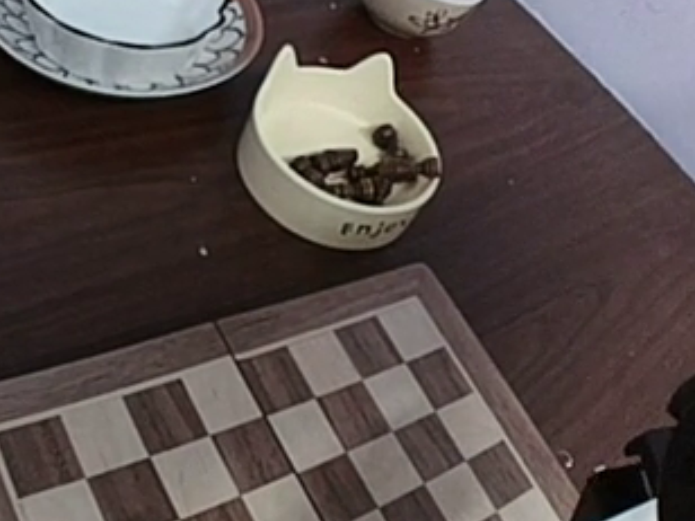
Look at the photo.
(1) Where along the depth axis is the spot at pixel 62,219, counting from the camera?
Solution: 39.3 centimeters
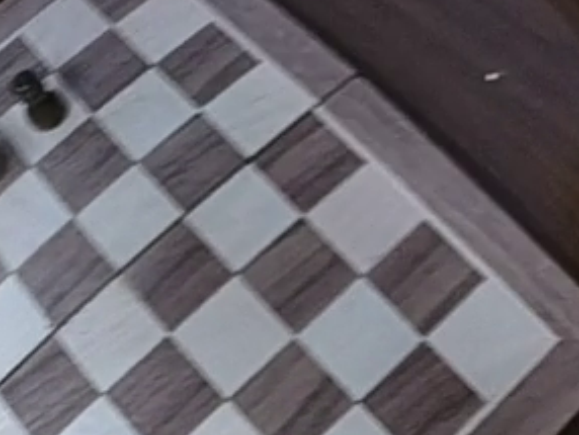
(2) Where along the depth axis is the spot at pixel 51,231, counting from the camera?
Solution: 24.3 centimeters
